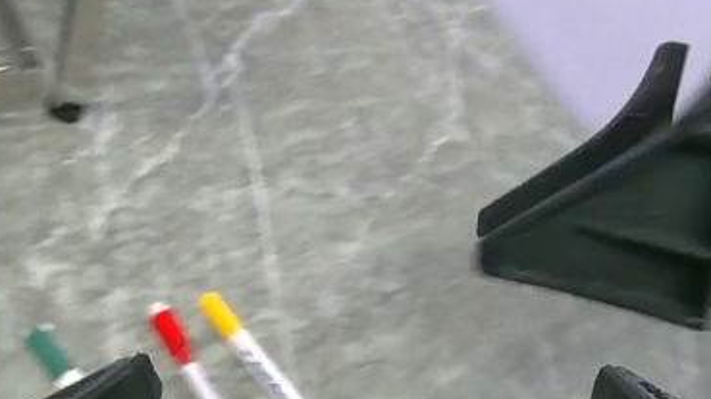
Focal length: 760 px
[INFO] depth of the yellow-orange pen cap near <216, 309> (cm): 46.1
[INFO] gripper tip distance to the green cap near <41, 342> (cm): 30.9
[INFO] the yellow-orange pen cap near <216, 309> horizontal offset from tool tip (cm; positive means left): 11.1
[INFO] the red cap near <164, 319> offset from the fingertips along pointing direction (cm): 17.9
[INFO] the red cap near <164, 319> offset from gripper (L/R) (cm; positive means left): 13.4
